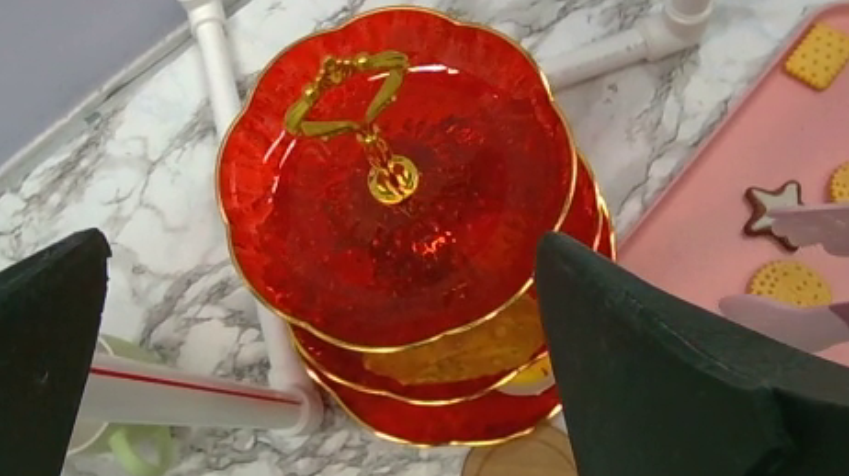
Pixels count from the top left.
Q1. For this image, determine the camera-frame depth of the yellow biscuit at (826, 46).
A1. The camera is separated from the yellow biscuit at (826, 46) by 522 millimetres.

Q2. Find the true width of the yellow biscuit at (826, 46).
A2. The real width of the yellow biscuit at (826, 46) is roughly 33 millimetres.

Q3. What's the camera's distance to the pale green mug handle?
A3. Measured from the camera, the pale green mug handle is 474 millimetres away.

